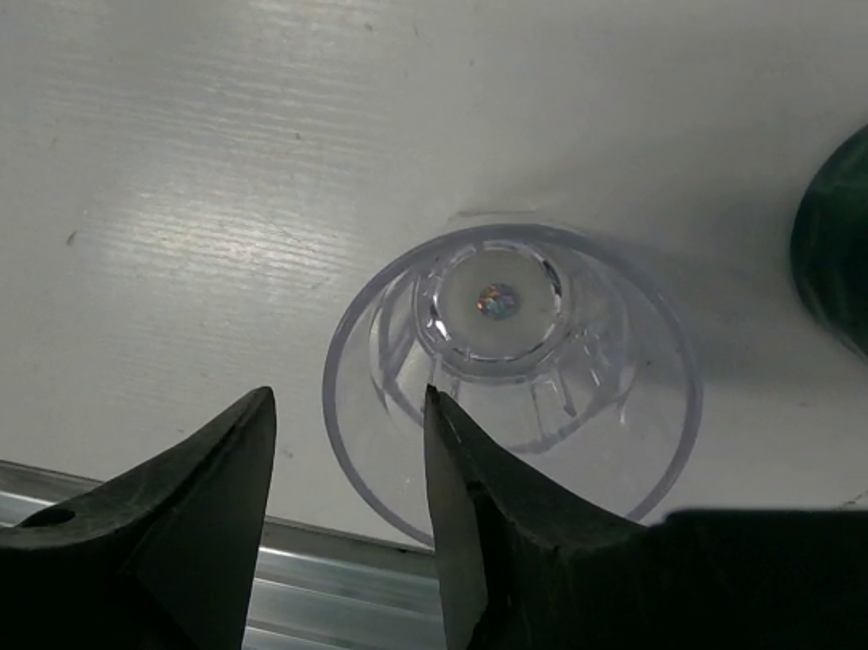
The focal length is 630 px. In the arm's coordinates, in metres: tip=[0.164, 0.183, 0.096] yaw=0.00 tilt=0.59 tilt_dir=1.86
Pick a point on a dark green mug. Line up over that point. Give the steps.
Dark green mug: pixel (844, 237)
Spot straight below the gripper: (401, 307)
Error right in the image: about 0.133 m
Error up in the image: about 0.033 m
Image right, in the arm's axes = (cos(yaw), sin(yaw)) = (cos(0.00), sin(0.00)) = (1.000, 0.000)
Image up, in the arm's axes = (-sin(yaw), cos(yaw)) = (0.000, 1.000)
Move = error right * image right + error up * image up = 0.133 * (1.000, 0.000) + 0.033 * (0.000, 1.000) = (0.133, 0.033) m
Target = tip + move = (0.164, 0.183) + (0.133, 0.033) = (0.297, 0.216) m
Length of the move = sqrt(0.133^2 + 0.033^2) = 0.137 m
Lined up to begin with (within 0.02 m)? 0.137 >= 0.02, so no
